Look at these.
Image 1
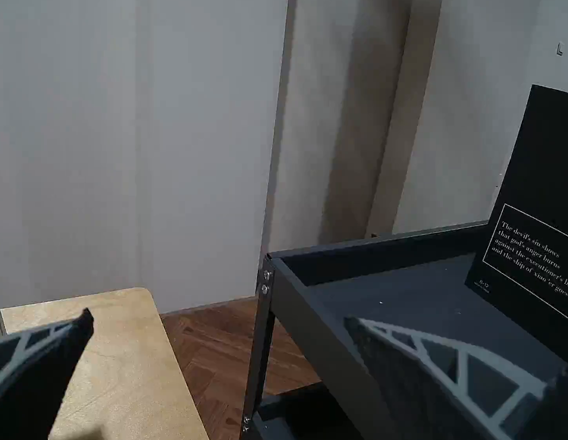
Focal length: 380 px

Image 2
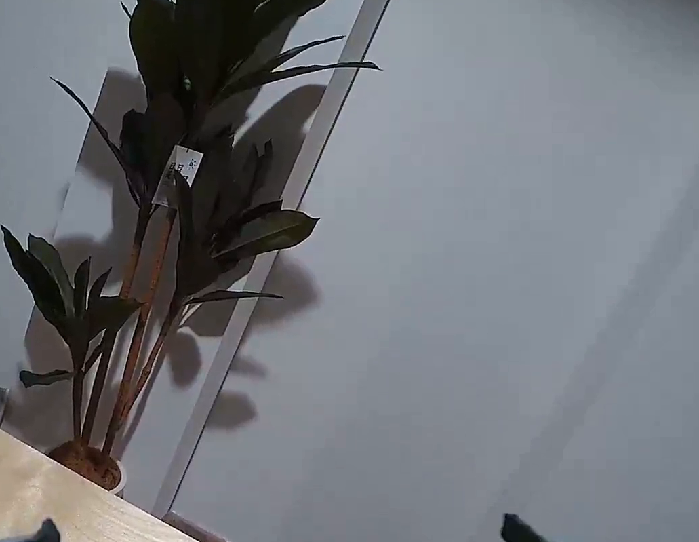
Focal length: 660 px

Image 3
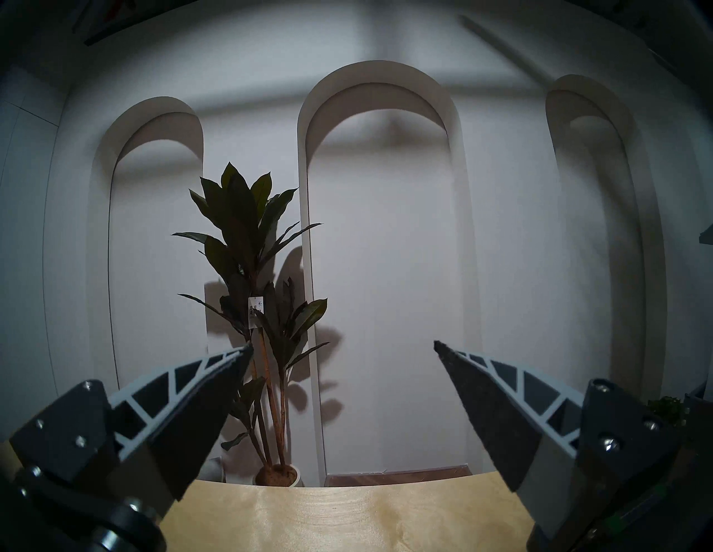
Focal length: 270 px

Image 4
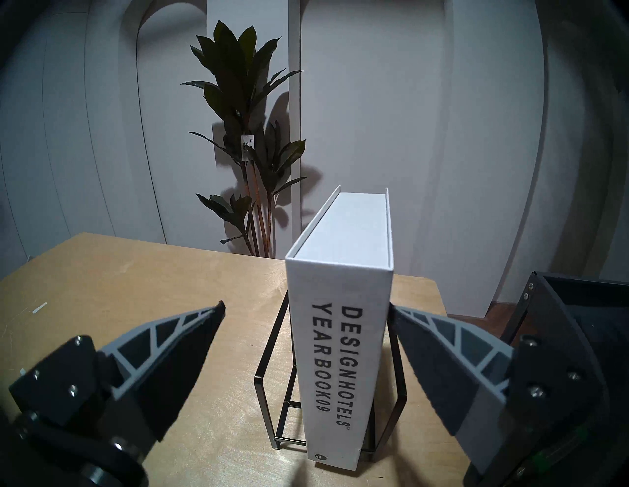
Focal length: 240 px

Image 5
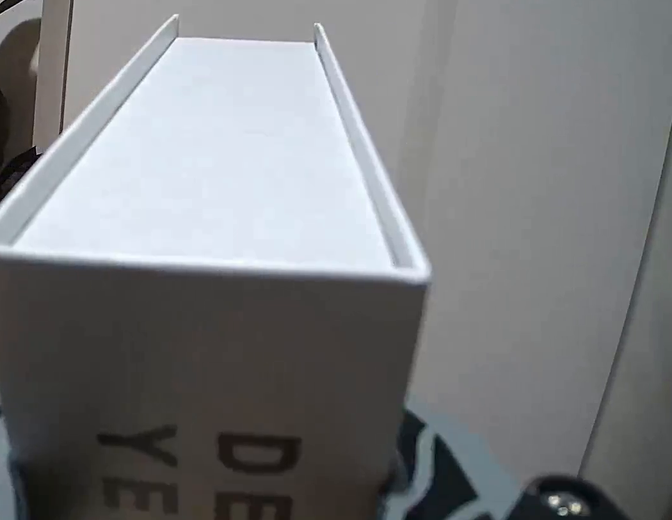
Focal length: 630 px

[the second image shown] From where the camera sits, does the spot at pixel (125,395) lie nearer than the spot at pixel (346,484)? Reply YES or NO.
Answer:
YES
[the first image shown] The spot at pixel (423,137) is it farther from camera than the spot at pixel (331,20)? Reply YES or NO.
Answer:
YES
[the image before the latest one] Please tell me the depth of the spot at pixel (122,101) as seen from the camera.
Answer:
Approximately 1.46 m
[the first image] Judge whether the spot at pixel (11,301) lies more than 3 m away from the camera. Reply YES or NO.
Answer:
NO
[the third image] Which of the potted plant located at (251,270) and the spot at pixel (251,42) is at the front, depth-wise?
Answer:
The potted plant located at (251,270)
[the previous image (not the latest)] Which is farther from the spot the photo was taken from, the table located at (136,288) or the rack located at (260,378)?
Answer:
The table
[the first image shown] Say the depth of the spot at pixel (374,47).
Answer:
Approximately 1.80 m
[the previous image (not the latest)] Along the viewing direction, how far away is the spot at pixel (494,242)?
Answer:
Approximately 1.21 m
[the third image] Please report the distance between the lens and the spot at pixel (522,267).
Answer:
Approximately 1.20 m
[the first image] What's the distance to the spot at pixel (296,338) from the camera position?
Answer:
Approximately 0.38 m
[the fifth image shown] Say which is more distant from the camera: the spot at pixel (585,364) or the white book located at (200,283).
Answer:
The spot at pixel (585,364)
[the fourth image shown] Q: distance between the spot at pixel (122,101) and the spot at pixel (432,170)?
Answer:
Approximately 2.15 m
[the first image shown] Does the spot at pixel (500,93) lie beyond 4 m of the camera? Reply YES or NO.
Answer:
NO
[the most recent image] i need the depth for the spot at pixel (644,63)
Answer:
Approximately 1.28 m
